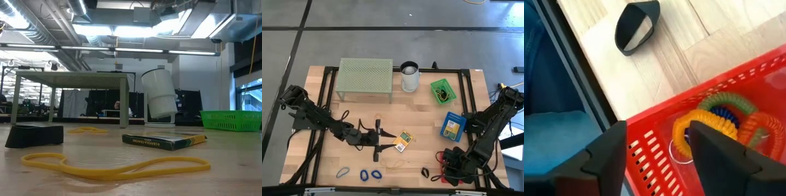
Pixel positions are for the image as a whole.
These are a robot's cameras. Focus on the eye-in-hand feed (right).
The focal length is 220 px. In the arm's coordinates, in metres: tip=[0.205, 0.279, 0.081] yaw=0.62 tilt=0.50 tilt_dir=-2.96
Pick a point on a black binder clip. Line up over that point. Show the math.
Black binder clip: pixel (637, 25)
Going straight down, the gripper lands at: (690, 106)
Offset right in the image ≈ -0.059 m
Offset up in the image ≈ 0.068 m
Image right, in the arm's axes = (cos(yaw), sin(yaw)) = (cos(0.62), sin(0.62)) = (0.814, 0.581)
Image up, in the arm's axes = (-sin(yaw), cos(yaw)) = (-0.581, 0.814)
Move = offset right * image right + offset up * image up = -0.059 * (0.814, 0.581) + 0.068 * (-0.581, 0.814) = (-0.088, 0.021) m
Target = tip + move = (0.205, 0.279) + (-0.088, 0.021) = (0.117, 0.300) m
Length of the move = sqrt((-0.088)^2 + 0.021^2) = 0.090 m
Lined up before moving (within 0.02 m)? 0.090 >= 0.02, so no
